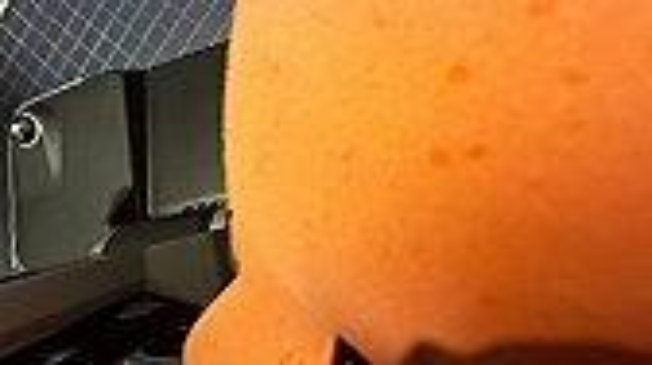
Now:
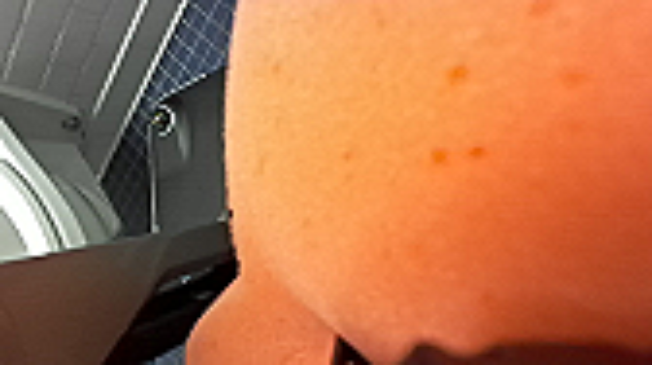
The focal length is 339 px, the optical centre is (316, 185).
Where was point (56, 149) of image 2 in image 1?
out of view
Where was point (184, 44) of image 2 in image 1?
out of view
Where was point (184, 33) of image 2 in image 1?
out of view
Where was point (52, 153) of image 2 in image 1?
out of view
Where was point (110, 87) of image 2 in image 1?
out of view
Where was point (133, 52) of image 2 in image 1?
out of view
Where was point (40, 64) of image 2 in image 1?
out of view
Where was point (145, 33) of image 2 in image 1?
out of view
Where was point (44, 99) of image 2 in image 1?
out of view
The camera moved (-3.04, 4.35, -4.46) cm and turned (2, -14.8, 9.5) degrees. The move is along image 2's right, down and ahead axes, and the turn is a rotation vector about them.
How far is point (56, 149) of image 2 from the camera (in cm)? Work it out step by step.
Same point in image 1: out of view, so can't triangulate
Depth ≈ 102.7 cm
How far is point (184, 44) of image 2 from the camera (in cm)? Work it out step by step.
Same point in image 1: out of view, so can't triangulate
Depth ≈ 104.2 cm
